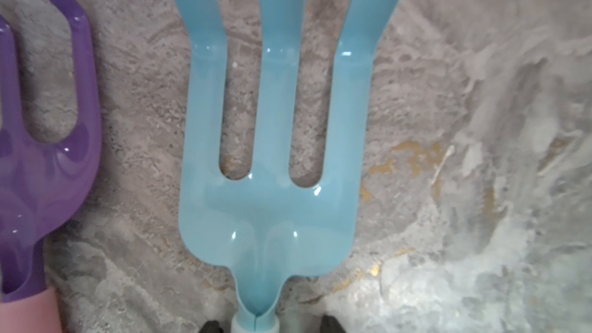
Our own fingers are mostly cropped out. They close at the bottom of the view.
Distance from the claw tips to the pale blue hand rake is estimated at 40 millimeters.
